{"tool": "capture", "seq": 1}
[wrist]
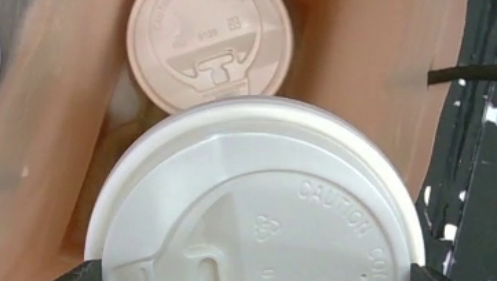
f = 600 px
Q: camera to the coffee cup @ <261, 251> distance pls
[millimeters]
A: ~141 mm.
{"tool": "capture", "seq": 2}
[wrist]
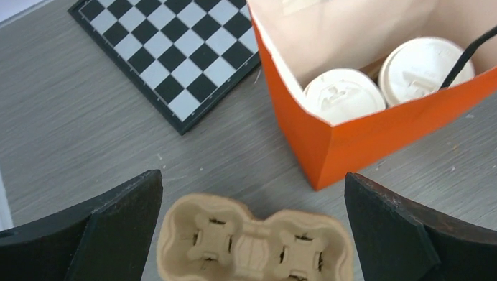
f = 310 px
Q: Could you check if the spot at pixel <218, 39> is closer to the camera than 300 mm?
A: Nope.
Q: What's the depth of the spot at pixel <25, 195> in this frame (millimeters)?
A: ~477 mm.
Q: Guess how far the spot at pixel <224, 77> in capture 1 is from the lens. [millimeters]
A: ~313 mm.
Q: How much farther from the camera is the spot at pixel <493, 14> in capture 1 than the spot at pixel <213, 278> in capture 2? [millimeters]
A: 110 mm.
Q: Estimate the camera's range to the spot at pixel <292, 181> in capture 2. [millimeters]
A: ~419 mm.
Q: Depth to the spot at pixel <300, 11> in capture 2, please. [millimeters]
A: ~235 mm.
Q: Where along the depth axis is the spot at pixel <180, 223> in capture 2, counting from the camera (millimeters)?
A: ~364 mm.
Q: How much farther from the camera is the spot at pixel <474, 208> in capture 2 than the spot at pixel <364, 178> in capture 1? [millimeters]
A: 236 mm.
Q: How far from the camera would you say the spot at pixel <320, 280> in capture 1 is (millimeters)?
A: ~142 mm.
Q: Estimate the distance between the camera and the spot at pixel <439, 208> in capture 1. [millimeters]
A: ~446 mm.
